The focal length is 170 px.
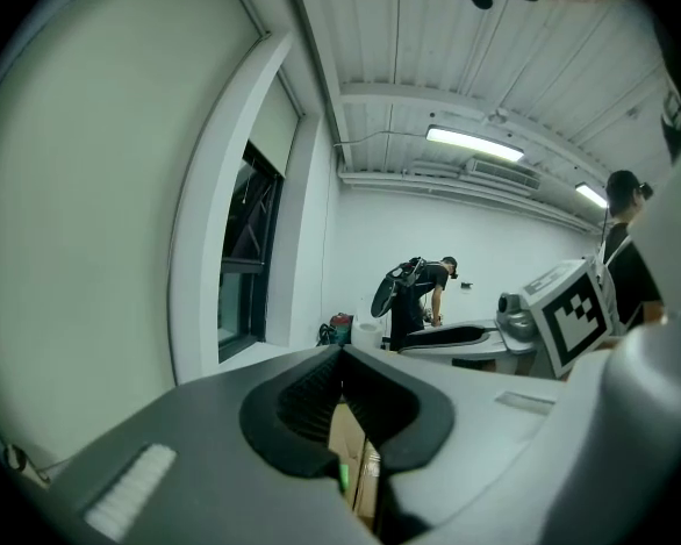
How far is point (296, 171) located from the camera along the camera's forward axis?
4.505 ft

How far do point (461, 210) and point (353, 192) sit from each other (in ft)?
6.346

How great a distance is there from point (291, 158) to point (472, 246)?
3.021 m

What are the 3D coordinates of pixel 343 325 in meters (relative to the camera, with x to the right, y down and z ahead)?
(0.041, 0.801, 2.564)

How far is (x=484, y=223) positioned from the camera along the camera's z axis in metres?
2.507

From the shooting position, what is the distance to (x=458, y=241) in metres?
2.586

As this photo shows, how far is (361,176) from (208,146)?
87.35 inches

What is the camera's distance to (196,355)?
54.1 cm

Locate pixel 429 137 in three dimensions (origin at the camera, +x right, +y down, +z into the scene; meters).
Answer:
(0.931, -1.414, 1.421)

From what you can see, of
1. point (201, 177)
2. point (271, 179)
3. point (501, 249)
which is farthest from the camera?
point (501, 249)

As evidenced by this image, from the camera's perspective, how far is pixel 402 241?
2.716m

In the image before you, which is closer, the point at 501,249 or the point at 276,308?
the point at 276,308

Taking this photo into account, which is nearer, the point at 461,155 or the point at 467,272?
the point at 461,155

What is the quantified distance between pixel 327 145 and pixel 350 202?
117.0cm

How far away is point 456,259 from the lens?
2596 millimetres

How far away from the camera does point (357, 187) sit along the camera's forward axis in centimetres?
276.6

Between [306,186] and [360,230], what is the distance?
1.566 metres

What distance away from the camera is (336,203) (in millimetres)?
2590

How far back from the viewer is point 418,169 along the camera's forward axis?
2.224 metres

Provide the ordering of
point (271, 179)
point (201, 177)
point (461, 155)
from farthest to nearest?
point (461, 155), point (271, 179), point (201, 177)

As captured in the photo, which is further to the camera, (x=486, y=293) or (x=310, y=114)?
(x=486, y=293)

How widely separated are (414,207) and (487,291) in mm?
1968

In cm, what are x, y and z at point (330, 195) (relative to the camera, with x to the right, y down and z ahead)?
(-13.5, -101.9, 219.5)
